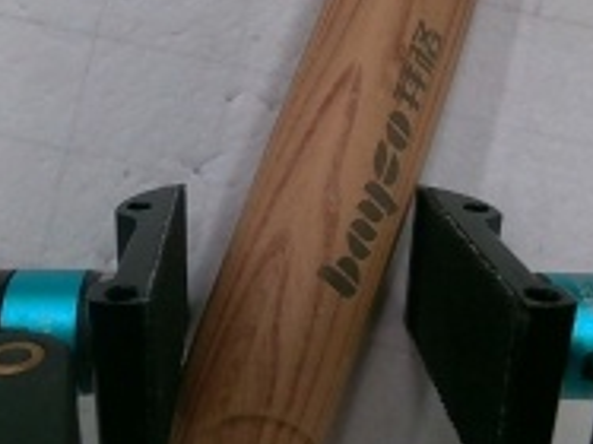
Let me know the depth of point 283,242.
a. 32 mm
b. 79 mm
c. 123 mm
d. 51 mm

b. 79 mm

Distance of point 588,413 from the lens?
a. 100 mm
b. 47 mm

a. 100 mm

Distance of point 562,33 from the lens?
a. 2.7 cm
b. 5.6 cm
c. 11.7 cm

c. 11.7 cm

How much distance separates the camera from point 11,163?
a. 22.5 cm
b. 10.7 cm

b. 10.7 cm

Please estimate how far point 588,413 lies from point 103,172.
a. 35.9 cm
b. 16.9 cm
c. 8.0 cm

c. 8.0 cm

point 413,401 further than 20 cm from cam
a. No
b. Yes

a. No

